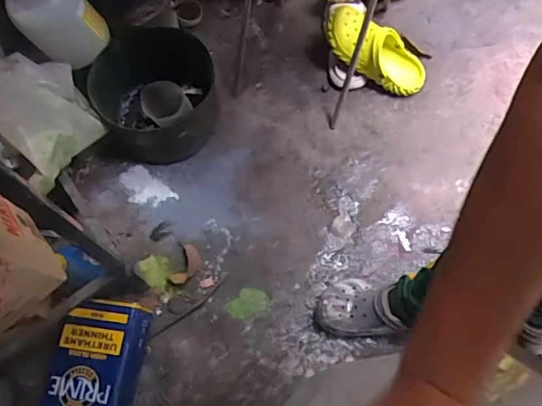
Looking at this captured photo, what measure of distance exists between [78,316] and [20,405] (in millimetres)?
243

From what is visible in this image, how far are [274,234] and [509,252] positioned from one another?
0.873 meters

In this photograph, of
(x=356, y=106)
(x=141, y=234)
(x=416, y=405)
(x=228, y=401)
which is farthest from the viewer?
(x=356, y=106)

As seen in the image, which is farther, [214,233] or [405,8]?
[405,8]

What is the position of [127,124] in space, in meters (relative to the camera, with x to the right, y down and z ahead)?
(-0.386, -0.211, 1.354)

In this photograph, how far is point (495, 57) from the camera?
1393mm

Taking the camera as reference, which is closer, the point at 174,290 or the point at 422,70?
the point at 174,290

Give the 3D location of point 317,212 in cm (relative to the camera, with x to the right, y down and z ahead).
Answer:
(11.6, 2.4, 125.5)

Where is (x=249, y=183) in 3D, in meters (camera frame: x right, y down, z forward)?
(-0.054, -0.049, 1.280)

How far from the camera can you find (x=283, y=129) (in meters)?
1.329

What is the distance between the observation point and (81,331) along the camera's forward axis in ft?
3.412

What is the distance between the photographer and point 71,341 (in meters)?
1.033

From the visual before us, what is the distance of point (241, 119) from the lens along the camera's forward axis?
1343 millimetres

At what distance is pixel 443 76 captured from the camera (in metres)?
1.363

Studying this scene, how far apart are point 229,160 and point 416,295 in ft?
1.869

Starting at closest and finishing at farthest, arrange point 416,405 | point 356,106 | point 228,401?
point 416,405 → point 228,401 → point 356,106

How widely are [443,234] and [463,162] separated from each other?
0.200 metres

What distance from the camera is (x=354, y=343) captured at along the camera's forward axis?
3.701ft

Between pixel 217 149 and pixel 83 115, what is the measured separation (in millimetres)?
334

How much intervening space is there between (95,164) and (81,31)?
324mm

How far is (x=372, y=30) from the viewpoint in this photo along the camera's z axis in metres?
1.238

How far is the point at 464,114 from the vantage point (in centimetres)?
130.0
